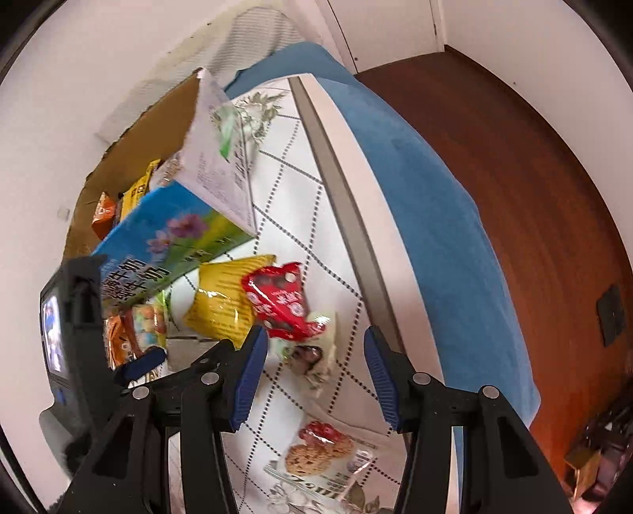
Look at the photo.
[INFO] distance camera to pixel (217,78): 96.8 centimeters
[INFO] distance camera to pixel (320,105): 22.3 centimeters
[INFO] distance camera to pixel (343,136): 19.5 centimeters
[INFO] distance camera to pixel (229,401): 6.1 centimeters
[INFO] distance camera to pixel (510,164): 75.6 centimeters
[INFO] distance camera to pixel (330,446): 14.3 centimeters
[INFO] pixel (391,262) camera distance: 16.1 centimeters
